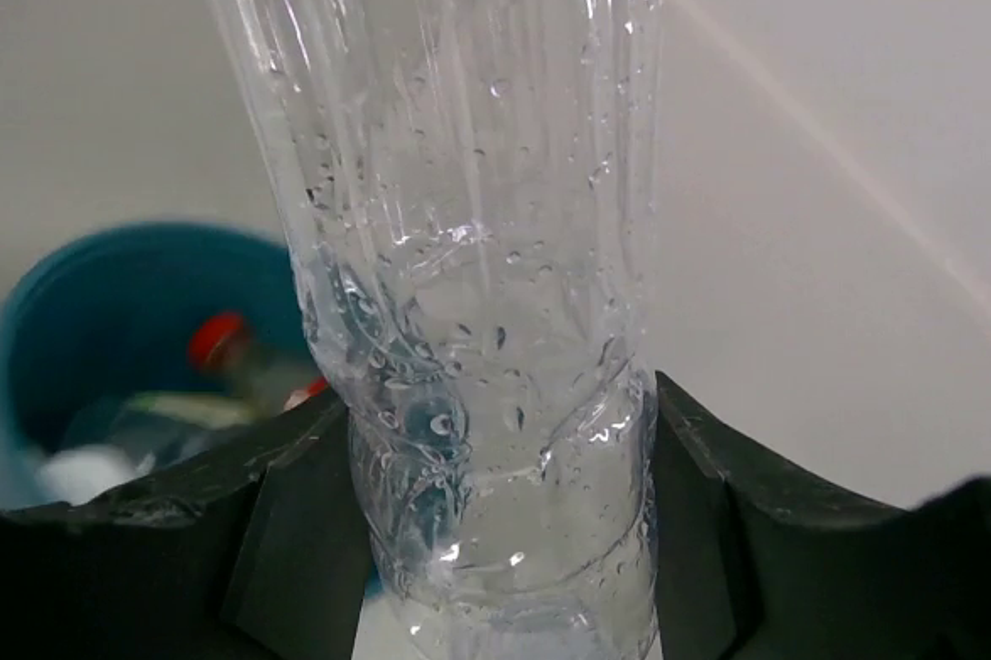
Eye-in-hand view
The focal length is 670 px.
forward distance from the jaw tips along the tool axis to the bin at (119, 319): 0.160 meters
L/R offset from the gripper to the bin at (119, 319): Left: 0.247 meters
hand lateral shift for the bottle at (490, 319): Left: 0.003 meters
